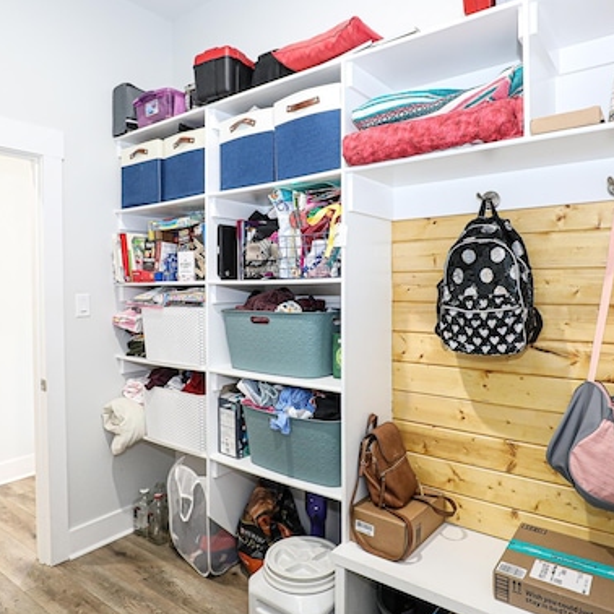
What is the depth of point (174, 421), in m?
2.398
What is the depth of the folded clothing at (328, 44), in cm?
181.4
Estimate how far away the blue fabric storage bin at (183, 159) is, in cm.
232.6
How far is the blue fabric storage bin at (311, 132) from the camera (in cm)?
187.6
